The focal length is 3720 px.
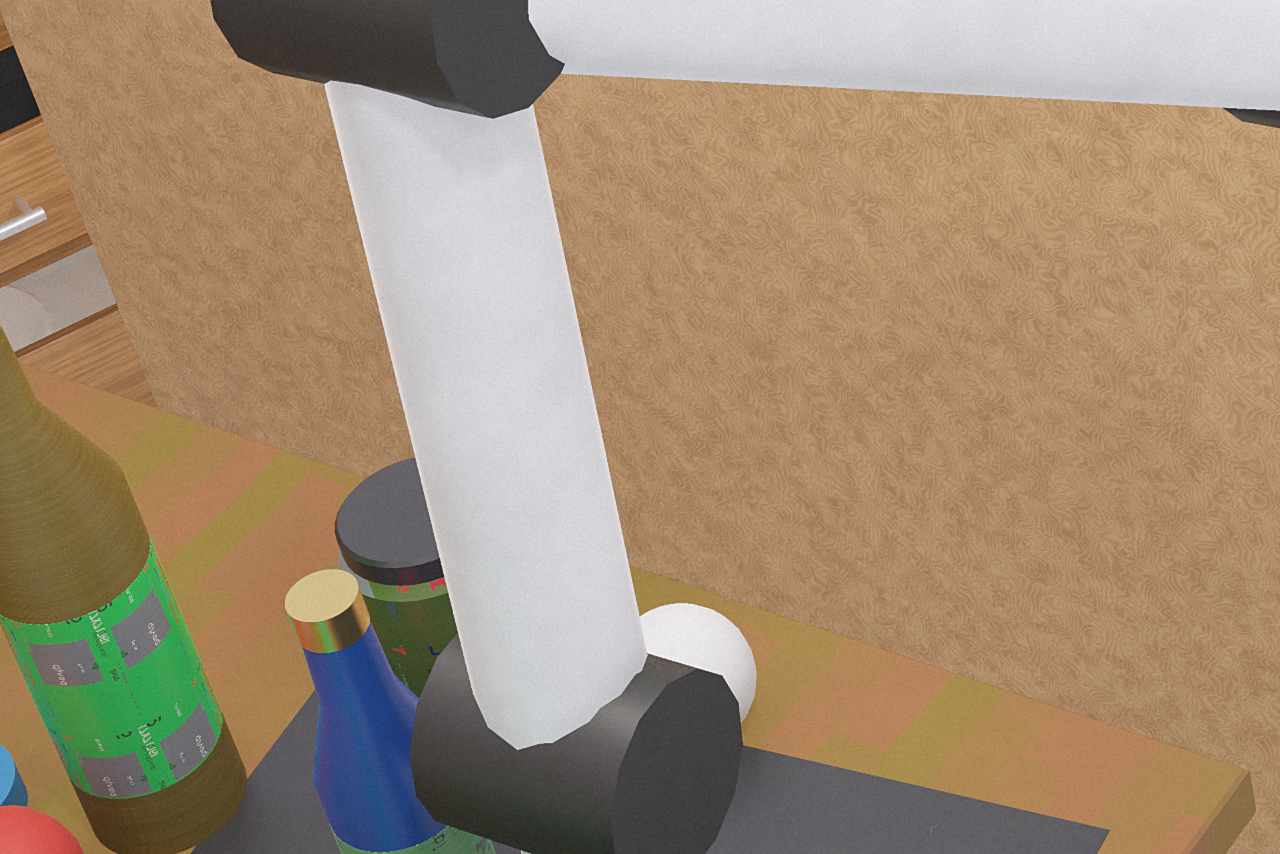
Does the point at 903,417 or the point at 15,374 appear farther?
the point at 903,417

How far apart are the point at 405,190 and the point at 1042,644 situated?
1044 millimetres

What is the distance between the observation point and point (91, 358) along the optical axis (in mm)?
2964

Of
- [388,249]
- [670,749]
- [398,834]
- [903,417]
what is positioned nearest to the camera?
[388,249]

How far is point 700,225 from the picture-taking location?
2.166m

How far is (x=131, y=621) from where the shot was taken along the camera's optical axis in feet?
5.341

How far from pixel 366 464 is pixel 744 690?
3.117 ft

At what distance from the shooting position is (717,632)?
5.416 ft

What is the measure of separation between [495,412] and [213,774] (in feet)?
1.460

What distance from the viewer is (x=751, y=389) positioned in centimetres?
224.1

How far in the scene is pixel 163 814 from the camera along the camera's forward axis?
1.690 meters

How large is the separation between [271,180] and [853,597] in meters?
0.466

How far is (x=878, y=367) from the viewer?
215.2 cm

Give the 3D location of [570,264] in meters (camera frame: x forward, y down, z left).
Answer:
(2.270, -0.099, 0.042)

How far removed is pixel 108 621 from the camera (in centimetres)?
162.0

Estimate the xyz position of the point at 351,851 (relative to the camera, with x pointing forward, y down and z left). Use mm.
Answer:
(1521, 174, 118)

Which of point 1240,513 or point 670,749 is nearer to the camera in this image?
point 670,749
